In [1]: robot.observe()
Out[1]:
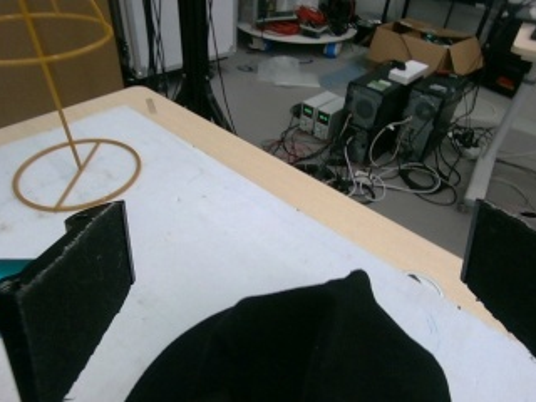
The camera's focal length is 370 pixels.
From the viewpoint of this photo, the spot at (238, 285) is 0.36 m away.
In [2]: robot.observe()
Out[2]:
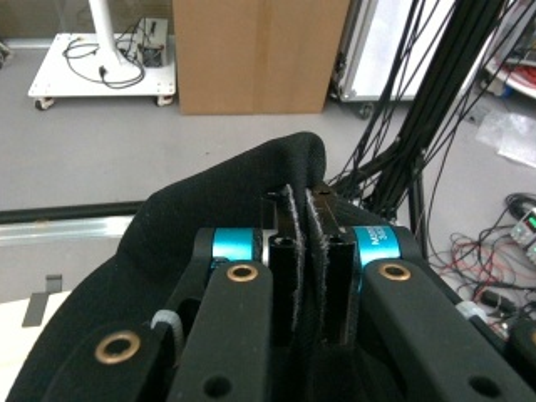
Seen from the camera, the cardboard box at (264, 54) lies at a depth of 1.66 m.
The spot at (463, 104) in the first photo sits 2.24 m from the camera.
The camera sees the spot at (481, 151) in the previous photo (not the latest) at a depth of 1.71 m.
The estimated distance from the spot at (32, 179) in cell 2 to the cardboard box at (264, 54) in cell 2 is 1.11 m.
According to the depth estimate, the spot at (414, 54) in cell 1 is 2.30 m from the camera.
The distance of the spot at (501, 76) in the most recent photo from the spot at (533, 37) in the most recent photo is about 0.35 m.
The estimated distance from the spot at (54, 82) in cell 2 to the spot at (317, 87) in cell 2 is 1.29 m.
